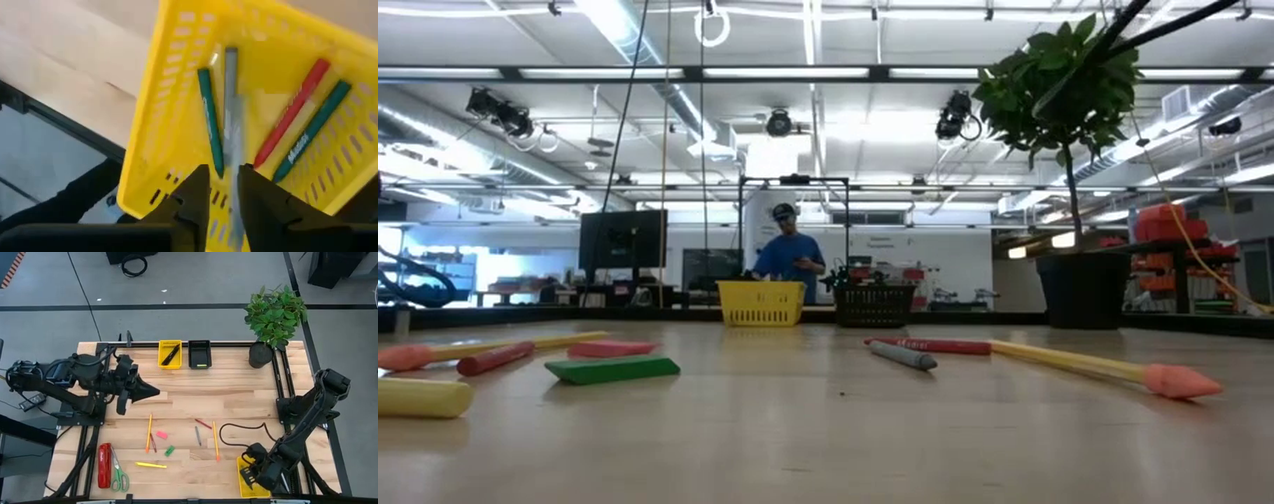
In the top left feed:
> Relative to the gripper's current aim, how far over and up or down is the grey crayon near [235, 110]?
You'd go 1.2 cm to the right and 1.3 cm up.
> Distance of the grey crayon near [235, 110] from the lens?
I'd say 16.4 cm.
